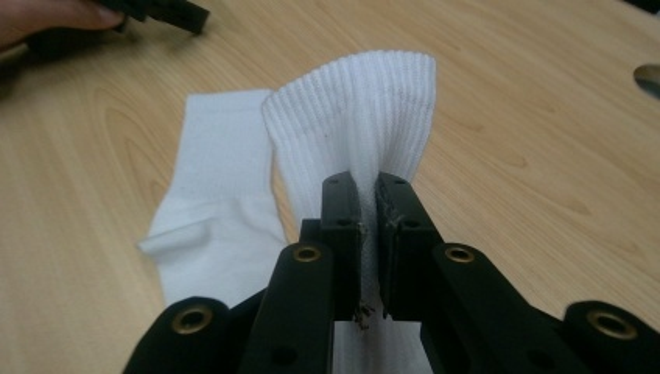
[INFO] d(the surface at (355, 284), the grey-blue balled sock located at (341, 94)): no grey-blue balled sock in view
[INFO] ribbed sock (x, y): (354, 109)
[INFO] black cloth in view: N
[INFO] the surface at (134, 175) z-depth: 24.5cm
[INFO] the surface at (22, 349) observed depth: 18.9cm
